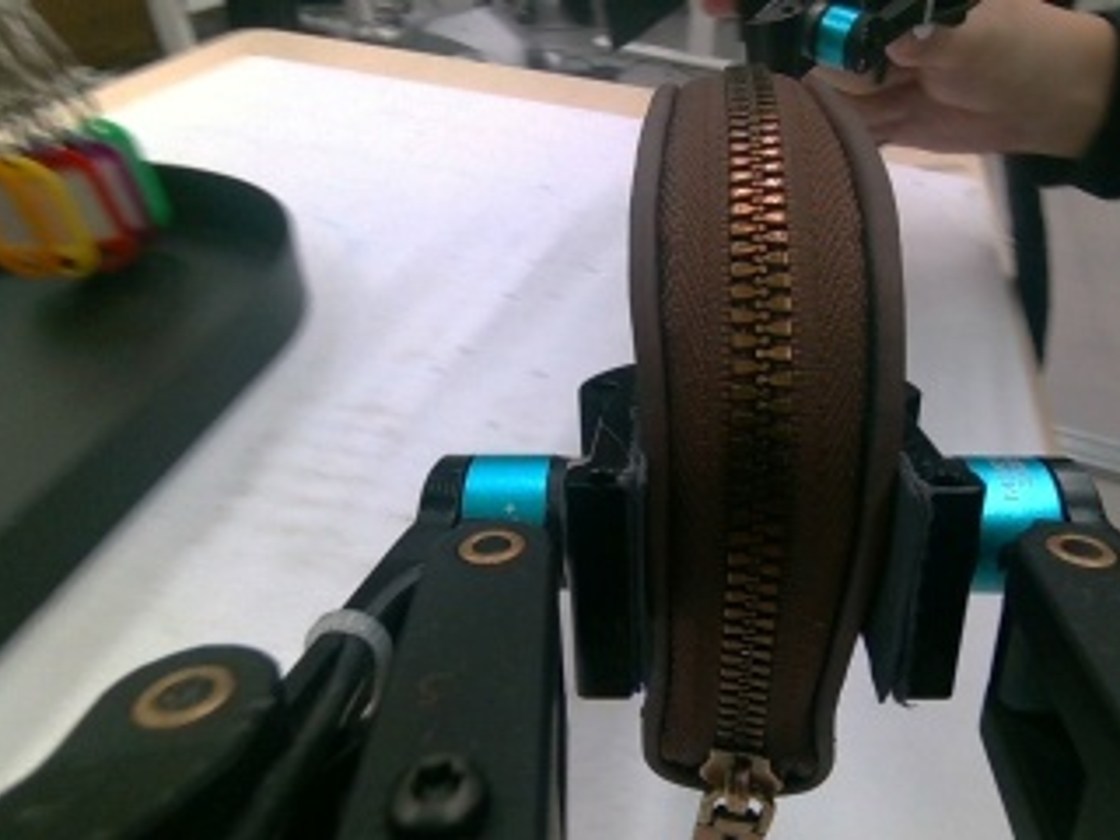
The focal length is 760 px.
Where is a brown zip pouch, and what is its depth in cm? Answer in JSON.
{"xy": [764, 253], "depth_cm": 8.0}
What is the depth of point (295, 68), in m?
0.508
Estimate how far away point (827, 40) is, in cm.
20.9
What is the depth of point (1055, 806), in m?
0.068
